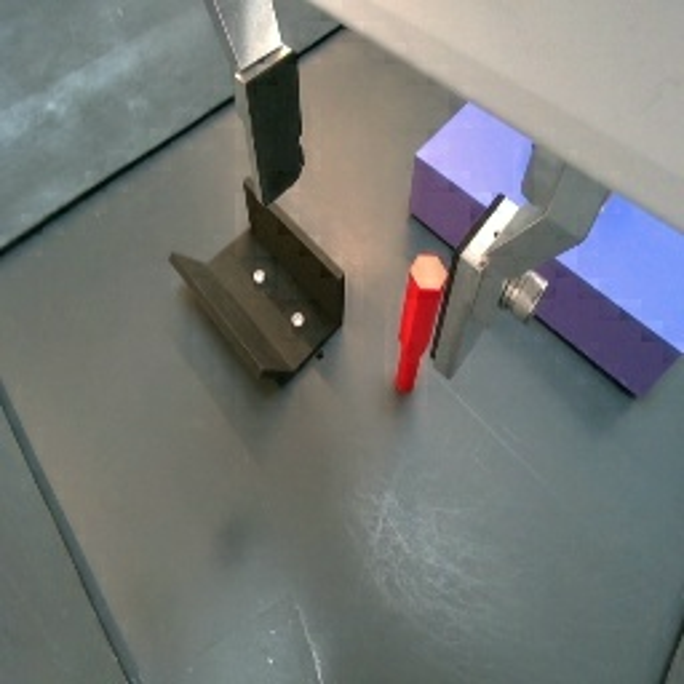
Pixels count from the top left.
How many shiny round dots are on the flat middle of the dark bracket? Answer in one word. Two
From this vantage point, how far off is the surface at 324,466? Answer in centimetres. around 30.5 centimeters
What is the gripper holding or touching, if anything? Possibly touching a red hexagonal peg
20 centimeters — is the fixture at 265,297 closer than that to the camera? Write 1 for yes and 0 for no. 0
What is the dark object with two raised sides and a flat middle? A metal bracket or holder
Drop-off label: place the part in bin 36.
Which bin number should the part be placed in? Bin 36
Range to the surface at 324,370? Answer in centimetres. around 34.0 centimeters
How far back from the lens is the surface at 273,487? Answer in centimetres. around 29.8 centimeters
